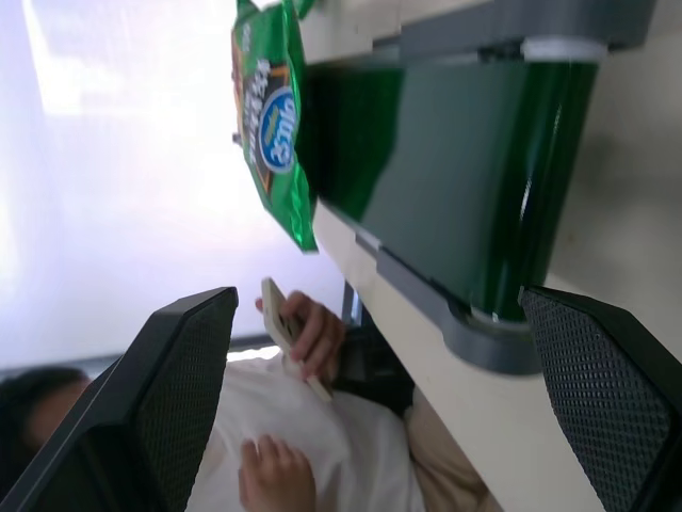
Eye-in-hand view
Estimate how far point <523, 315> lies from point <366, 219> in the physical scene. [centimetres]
roughly 10.9 centimetres
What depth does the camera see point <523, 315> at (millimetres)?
roughly 113 millimetres
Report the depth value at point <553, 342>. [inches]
roughly 3.4 inches
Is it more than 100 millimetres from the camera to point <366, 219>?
yes
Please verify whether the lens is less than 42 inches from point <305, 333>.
yes
